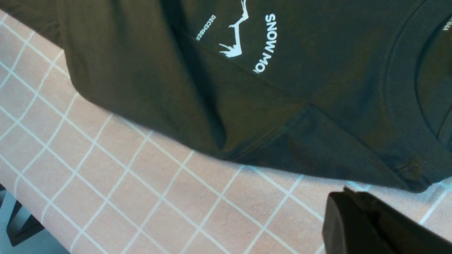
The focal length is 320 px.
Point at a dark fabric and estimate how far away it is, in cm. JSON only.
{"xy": [272, 81], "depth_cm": 28.9}
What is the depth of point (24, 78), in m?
0.37
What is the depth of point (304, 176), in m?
0.28
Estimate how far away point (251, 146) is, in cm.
28.3
